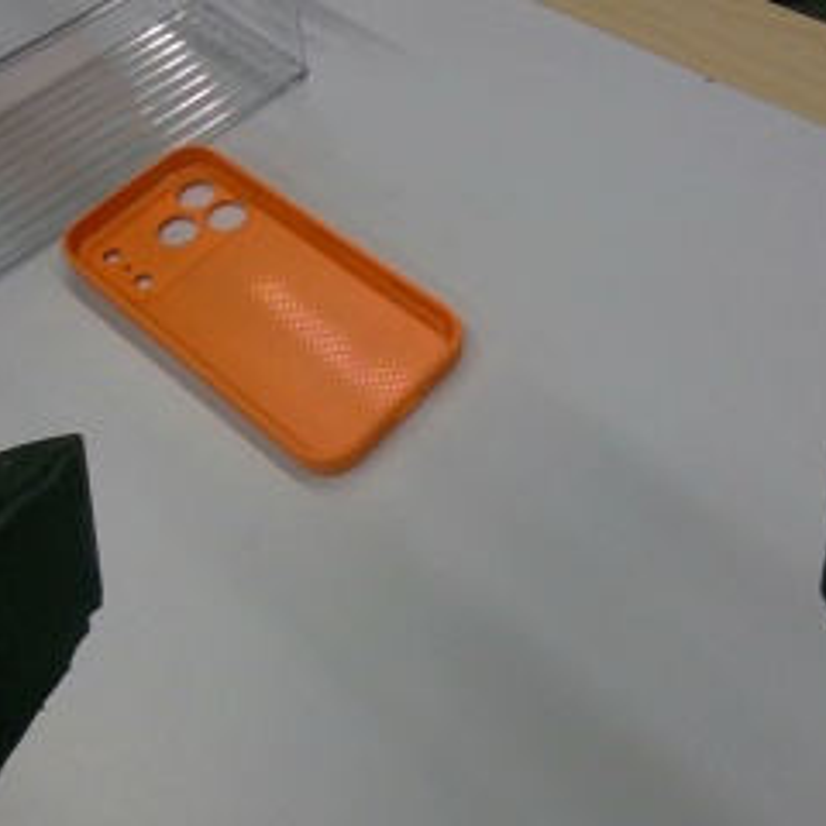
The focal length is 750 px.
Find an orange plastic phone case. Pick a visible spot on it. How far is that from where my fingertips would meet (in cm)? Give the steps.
Where the fingertips would meet: pixel (450, 455), depth ≈ 11.2 cm
Orange plastic phone case: pixel (314, 335), depth ≈ 26.9 cm
Ahead = object depth - fingertip depth = 26.9 - 11.2 = 15.7 cm
Right of the fingertips ≈ -3.6 cm
Down from the fingertips ≈ -3.4 cm
Distance = √(ahead² + right² + down²) = √(15.7² + (-3.6)² + (-3.4)²) = 16.5 cm
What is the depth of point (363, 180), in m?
0.31
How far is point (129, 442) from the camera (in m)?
0.26
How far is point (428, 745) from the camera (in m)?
0.20
